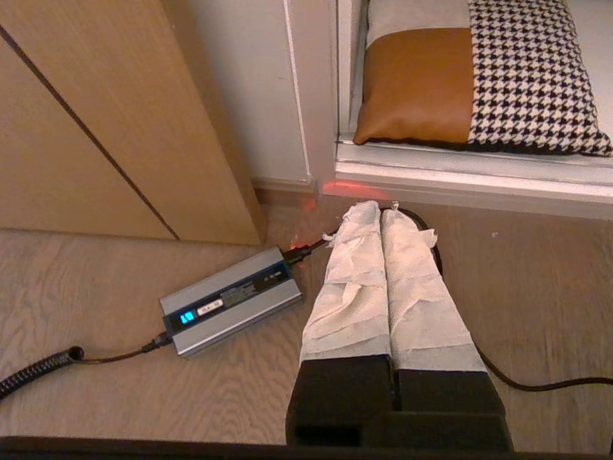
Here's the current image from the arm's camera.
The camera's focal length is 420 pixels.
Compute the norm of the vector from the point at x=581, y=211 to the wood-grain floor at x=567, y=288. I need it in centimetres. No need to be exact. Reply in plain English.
I get 15 cm.
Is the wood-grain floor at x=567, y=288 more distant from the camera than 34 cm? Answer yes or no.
yes
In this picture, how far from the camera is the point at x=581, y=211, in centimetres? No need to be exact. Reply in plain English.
The camera is 74 cm from the point at x=581, y=211.
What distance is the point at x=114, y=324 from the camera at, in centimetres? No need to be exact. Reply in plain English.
74 cm from the camera.
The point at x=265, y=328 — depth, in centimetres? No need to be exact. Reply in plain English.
71 cm, roughly.
